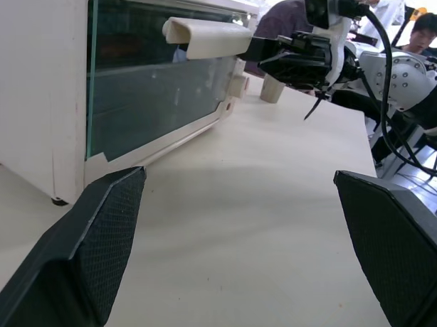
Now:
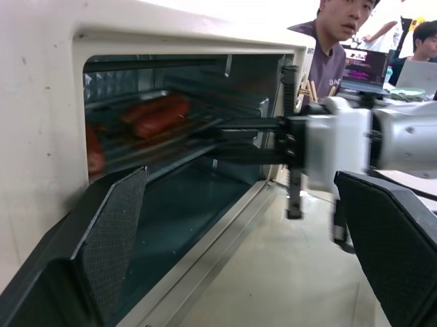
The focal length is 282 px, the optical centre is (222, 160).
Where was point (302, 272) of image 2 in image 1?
[227, 170]
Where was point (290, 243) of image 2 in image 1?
[224, 154]
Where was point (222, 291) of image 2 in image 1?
[164, 168]
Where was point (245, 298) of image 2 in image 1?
[180, 175]
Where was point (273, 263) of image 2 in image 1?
[207, 162]
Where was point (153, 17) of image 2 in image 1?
out of view
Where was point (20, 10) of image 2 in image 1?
out of view
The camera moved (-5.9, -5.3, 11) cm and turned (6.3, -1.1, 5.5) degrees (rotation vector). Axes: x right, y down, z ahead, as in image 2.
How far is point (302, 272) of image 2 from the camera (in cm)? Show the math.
In image 1: (227, 170)
Lens distortion: small
With the camera's turn undone = (227, 170) rotated by (-6.3, 1.1, -5.5) degrees = (235, 200)
Parallax in y = 200 - 272 = -72 px
Pixels from centre = 200 - 160 = 40 px
Depth = (focal length × move down - pixels from centre × move ahead) / parallax = (282 × (-5.3) - 40 × 11) / (-72) = (-1494.6 - 440) / (-72) = -1934.6 / (-72) = 26.9 cm
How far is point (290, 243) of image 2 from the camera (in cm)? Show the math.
In image 1: (224, 154)
Lens distortion: small
With the camera's turn undone = (224, 154) rotated by (-6.3, 1.1, -5.5) degrees = (230, 185)
Parallax in x = 230 - 290 = -60 px
Pixels from centre = 230 - 222 = 8 px
Depth = (focal length × move right - pixels from centre × move ahead) / parallax = (282 × (-5.9) - 8 × 11) / (-60) = (-1663.8 - 88) / (-60) = -1751.8 / (-60) = 29.2 cm
